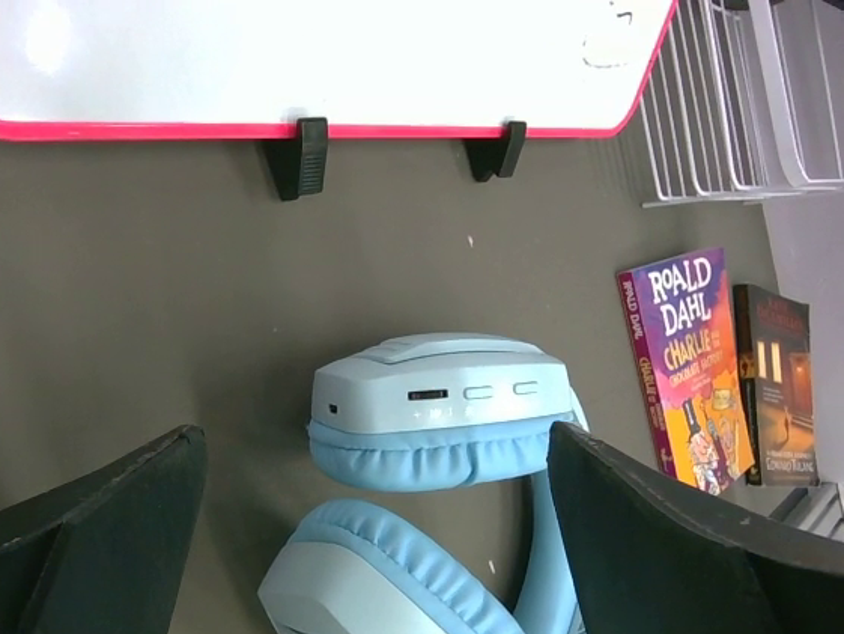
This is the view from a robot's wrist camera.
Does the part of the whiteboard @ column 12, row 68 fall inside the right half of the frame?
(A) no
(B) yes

(A) no

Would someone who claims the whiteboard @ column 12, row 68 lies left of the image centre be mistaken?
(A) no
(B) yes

(A) no

